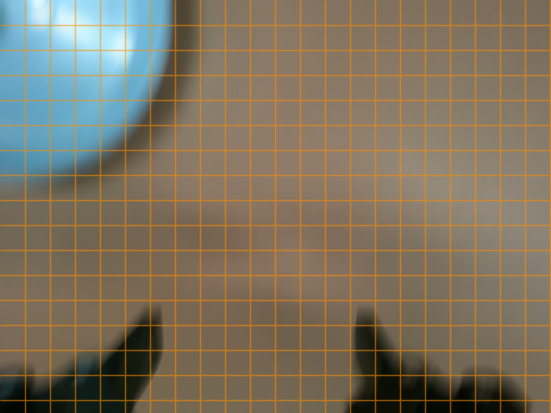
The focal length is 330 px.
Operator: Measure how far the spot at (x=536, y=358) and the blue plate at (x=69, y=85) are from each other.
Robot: Approx. 38.8 centimetres.
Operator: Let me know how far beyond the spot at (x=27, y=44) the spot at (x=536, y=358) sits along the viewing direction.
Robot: Approx. 6.1 centimetres.
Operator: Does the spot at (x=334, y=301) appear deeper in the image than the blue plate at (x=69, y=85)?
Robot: Yep.
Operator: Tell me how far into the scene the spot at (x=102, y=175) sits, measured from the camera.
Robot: Approx. 21.9 centimetres.
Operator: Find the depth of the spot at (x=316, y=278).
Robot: Approx. 24.0 centimetres.
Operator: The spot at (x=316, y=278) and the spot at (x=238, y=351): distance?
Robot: Approx. 8.1 centimetres.
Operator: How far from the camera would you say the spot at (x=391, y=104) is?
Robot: Approx. 21.7 centimetres.
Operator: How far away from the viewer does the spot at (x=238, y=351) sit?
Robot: Approx. 24.9 centimetres.
